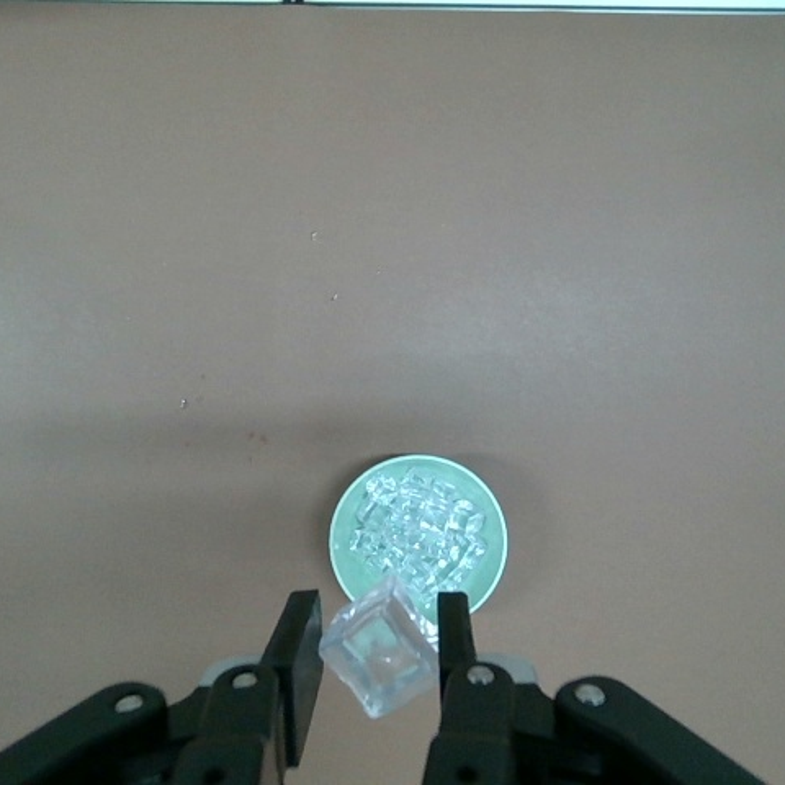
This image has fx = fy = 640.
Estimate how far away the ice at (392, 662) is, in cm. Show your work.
Real size ≈ 2.7 cm
Opposite edges: (350, 605), (416, 694)
Size in pixels = sqrt((416 - 350)^2 + (694 - 605)^2) = 111 px
Distance from the camera = focal length * real size / size in pixels = 640 * 2.7 / 111 = 15.6 cm
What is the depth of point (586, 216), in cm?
52.2
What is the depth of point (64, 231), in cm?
52.4
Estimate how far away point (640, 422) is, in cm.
52.7
